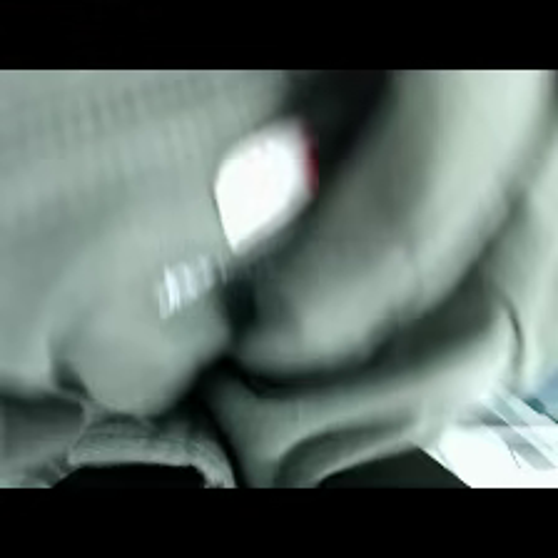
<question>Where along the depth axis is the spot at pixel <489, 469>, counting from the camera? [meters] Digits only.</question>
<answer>0.348</answer>
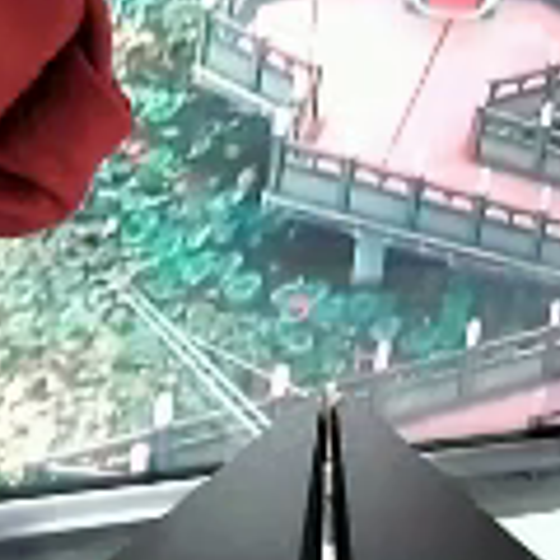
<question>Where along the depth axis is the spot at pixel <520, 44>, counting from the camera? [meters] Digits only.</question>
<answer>0.376</answer>
